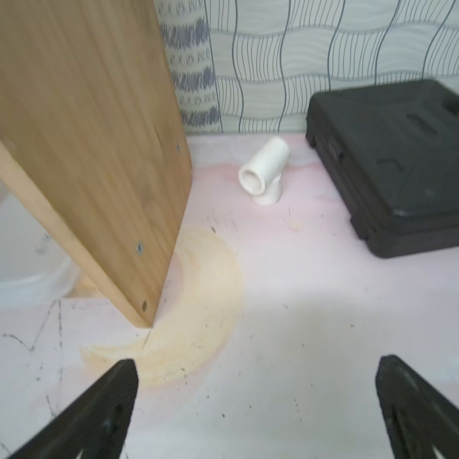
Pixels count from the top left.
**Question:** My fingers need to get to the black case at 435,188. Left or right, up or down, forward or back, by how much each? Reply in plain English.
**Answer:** 0.153 m right, 0.015 m up and 0.149 m forward to reach the black case at 435,188.

